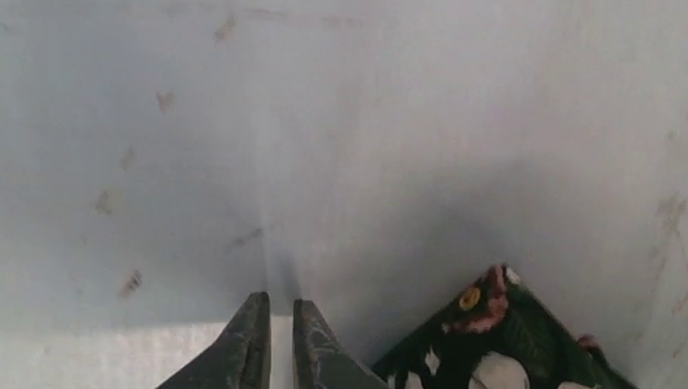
[request] camera to the spot at column 222, row 177 distance pls
Report lengths in millimeters. Answer in a sentence.
[reply] From the viewpoint of this photo, the spot at column 222, row 177 is 136 millimetres away.
[request] Tell me which of the spot at column 533, row 97 and the spot at column 71, row 165 sits nearer to the lens. Answer in a sentence.
[reply] Comparing how far the spot at column 533, row 97 and the spot at column 71, row 165 are from the camera, the nearer is the spot at column 71, row 165.
[request] please estimate depth for the spot at column 69, row 61
Report lengths in millimeters. Answer in a sentence.
[reply] From the lens, the spot at column 69, row 61 is about 119 millimetres away.
[request] Compute the depth of the spot at column 128, row 42 in camera coordinates. Report lengths in millimeters. Answer in a sentence.
[reply] Seen from the camera, the spot at column 128, row 42 lies at a depth of 122 millimetres.
[request] what is distance of the spot at column 424, row 132 to the camera
Report lengths in millimeters. Answer in a sentence.
[reply] Judging by eye, the spot at column 424, row 132 is 149 millimetres from the camera.
[request] How far back from the lens is the spot at column 471, row 265, in millimeters? Answer in a sentence.
[reply] Along the camera's viewing axis, the spot at column 471, row 265 is 166 millimetres out.
